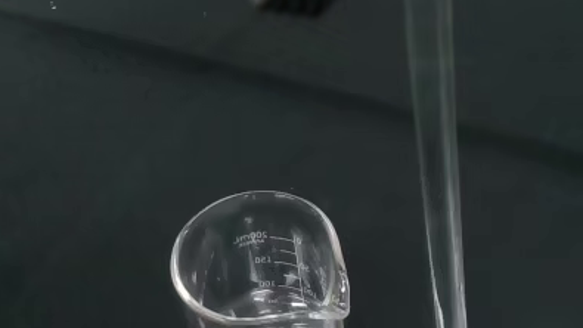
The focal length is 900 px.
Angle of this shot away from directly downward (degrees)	45
